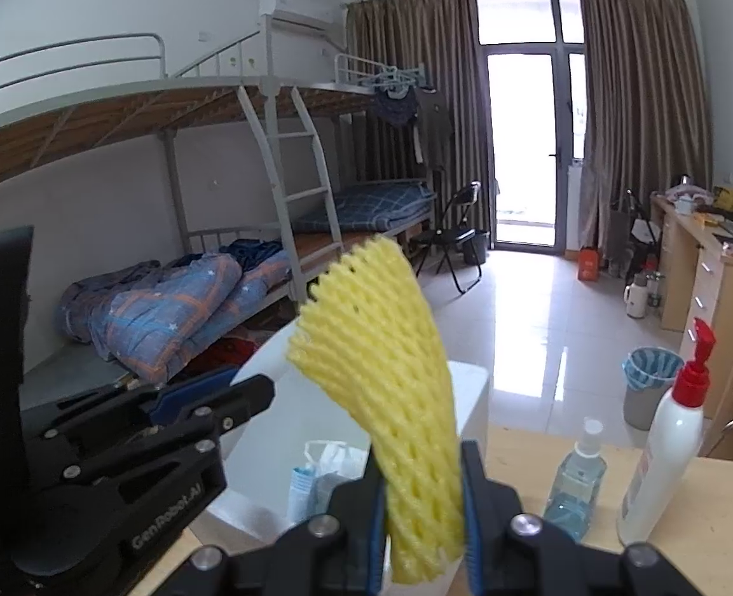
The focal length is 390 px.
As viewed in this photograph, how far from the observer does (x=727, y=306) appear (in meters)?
0.975

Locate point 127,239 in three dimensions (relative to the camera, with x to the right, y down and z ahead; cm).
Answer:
(-147.7, -40.3, 205.5)

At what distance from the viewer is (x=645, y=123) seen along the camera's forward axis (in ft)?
7.672

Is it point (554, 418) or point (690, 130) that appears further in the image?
point (690, 130)

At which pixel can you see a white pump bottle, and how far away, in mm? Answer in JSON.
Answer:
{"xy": [667, 453], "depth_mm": 193}

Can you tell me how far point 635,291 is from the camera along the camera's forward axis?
6.635ft

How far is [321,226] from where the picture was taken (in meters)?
3.013

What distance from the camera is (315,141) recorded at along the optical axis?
73.50 inches

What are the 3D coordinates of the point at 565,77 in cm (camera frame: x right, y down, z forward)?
(163.3, -203.3, 271.5)

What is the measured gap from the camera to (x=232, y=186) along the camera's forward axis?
2.751 metres

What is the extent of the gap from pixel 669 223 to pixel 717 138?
120.5cm

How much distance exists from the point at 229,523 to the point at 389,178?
3.851 m

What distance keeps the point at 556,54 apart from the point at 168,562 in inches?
152.78

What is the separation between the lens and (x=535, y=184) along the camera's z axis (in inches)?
128.24

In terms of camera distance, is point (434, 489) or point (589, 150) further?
point (589, 150)

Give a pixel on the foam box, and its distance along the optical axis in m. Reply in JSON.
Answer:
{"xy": [473, 390], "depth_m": 0.232}

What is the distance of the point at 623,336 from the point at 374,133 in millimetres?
2947

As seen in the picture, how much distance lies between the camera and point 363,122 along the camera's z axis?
3696 millimetres

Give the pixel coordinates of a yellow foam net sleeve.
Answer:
[384,377]

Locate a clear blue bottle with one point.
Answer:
(578, 485)

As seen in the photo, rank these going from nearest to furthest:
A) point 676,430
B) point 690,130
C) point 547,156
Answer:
point 676,430, point 690,130, point 547,156
